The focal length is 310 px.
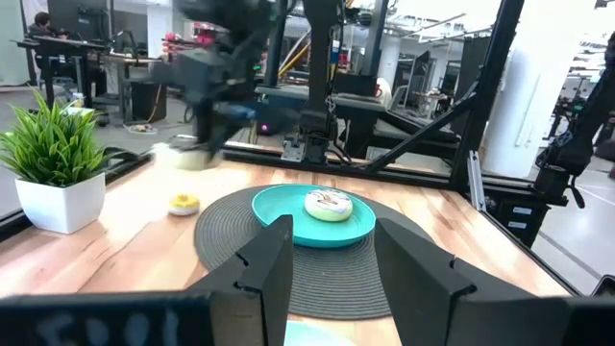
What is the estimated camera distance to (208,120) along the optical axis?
0.374 metres

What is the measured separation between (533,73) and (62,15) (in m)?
4.870

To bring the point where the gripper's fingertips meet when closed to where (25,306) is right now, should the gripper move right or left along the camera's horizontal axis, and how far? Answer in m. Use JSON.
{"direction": "left", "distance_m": 0.042}

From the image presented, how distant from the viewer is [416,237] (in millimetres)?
88

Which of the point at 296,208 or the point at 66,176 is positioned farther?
the point at 296,208

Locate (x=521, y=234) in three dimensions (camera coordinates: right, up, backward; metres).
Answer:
(0.604, -0.161, -0.882)

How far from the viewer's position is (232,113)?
15.08 inches

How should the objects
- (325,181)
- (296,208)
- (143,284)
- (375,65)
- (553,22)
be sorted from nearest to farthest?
1. (143,284)
2. (296,208)
3. (325,181)
4. (375,65)
5. (553,22)

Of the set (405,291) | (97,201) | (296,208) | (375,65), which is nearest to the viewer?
(405,291)

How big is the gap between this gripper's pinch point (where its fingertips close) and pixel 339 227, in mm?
416

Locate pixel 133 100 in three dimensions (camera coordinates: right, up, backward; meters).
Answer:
(-2.203, 0.962, -3.842)

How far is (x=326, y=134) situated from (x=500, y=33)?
1.439 feet

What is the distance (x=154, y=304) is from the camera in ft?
0.115

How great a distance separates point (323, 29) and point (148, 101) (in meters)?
3.924

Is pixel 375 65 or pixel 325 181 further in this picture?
pixel 375 65

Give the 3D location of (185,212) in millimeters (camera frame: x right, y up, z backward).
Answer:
(-200, -57, -501)

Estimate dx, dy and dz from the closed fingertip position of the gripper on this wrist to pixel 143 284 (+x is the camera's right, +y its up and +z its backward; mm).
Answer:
(-199, -101, -241)

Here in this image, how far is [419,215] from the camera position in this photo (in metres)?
0.613

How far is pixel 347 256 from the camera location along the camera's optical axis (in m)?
0.454

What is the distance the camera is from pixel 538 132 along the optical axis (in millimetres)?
2786

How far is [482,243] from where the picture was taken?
53.9 centimetres

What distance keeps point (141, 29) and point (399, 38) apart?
10.837ft

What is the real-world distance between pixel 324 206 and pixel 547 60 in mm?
3054

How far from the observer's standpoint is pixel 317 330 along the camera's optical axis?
285mm

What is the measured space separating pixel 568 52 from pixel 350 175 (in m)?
2.841

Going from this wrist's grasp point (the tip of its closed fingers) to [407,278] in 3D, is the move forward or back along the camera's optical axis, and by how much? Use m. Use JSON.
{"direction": "back", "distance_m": 0.028}
